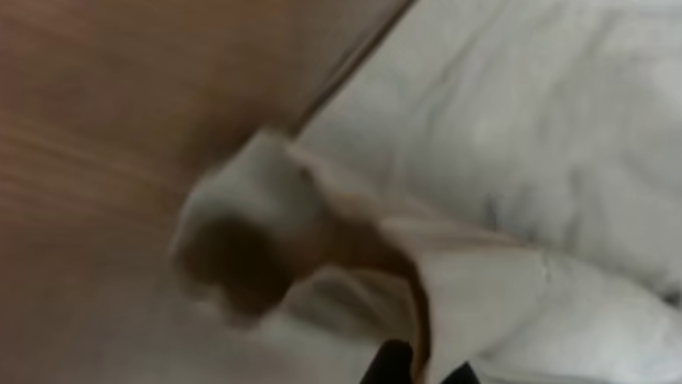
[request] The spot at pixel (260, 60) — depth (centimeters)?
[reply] About 23.8 cm from the camera.
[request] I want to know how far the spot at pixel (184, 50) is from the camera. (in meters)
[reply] I'd say 0.237 m.
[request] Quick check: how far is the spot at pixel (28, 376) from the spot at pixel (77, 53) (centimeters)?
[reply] roughly 14.0 cm
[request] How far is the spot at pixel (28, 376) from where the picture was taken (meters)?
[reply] Roughly 0.262 m.
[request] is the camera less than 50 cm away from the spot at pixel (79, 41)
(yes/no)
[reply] Yes
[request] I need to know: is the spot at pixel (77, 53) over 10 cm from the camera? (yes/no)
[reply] Yes
